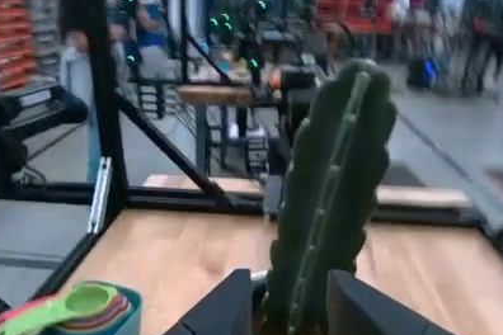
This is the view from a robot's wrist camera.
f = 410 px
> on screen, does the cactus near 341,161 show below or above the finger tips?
Above.
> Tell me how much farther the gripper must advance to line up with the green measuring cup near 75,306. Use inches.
About 12.3 inches.
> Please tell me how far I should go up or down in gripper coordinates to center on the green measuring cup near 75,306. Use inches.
Down: 7.9 inches.
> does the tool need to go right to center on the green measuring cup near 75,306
No.
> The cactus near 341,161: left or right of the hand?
Right.
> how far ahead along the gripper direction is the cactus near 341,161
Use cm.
About 16.4 centimetres.
